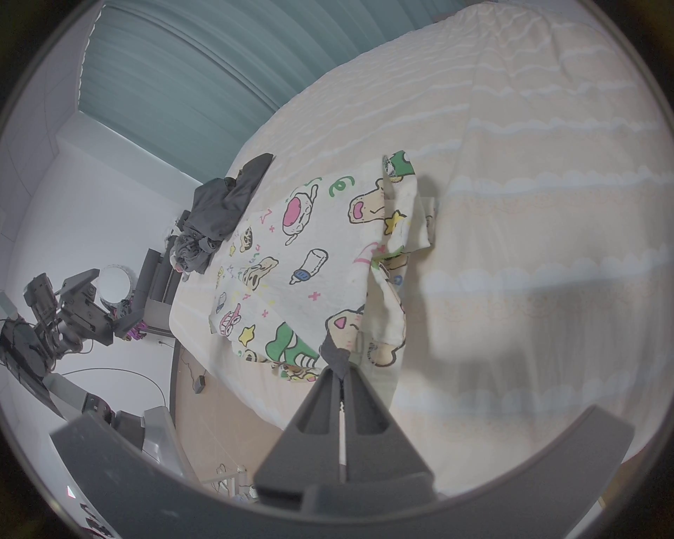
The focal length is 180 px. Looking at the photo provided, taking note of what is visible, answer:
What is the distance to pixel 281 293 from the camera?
0.129 metres

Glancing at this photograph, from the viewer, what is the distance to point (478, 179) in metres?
0.118

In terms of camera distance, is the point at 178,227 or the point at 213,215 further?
the point at 178,227

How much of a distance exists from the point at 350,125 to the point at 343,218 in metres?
0.270

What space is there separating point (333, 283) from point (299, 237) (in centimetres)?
5.8

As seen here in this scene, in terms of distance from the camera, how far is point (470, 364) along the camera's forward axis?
8.9 cm

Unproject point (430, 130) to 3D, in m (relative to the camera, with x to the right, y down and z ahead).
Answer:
(0.112, -0.166, 0.168)

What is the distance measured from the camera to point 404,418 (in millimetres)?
99

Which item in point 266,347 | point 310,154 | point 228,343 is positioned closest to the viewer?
point 266,347

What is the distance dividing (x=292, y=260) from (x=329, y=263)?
0.040 m

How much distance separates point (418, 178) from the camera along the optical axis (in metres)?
0.159

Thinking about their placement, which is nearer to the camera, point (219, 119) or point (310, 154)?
point (310, 154)

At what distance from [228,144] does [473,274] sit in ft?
7.701

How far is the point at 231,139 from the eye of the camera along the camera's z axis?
148.8 centimetres

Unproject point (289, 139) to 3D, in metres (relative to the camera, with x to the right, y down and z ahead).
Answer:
(-0.142, -0.388, 0.463)

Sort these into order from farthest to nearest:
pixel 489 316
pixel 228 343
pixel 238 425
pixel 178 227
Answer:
pixel 178 227
pixel 238 425
pixel 228 343
pixel 489 316

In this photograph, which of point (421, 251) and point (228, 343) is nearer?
point (421, 251)

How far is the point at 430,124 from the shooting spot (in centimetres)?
17.0

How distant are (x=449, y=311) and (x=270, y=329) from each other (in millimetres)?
128

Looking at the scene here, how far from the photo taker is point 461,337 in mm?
97

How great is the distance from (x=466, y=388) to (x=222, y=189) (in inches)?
28.12

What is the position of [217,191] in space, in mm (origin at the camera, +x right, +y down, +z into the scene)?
(-404, -266, 521)

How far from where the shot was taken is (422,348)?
10.9cm
